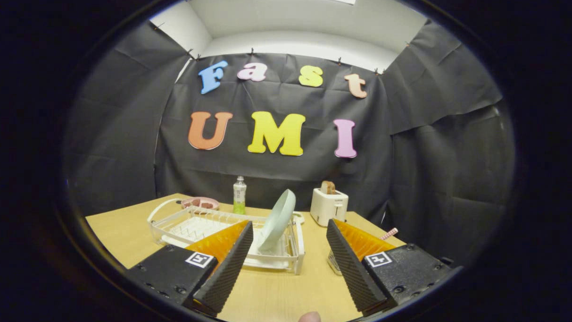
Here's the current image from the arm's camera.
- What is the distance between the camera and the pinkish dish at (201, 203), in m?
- 0.693 m.
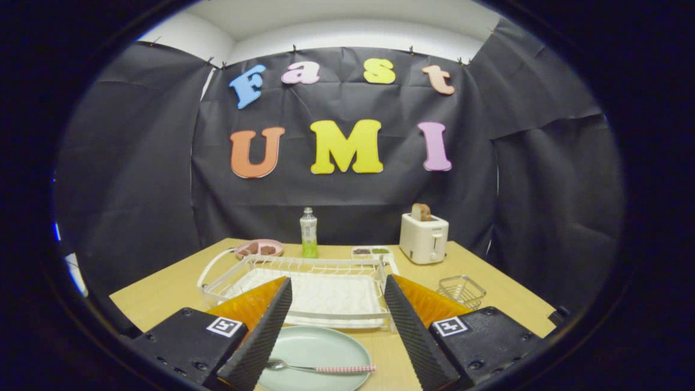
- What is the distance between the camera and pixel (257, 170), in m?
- 0.856 m.
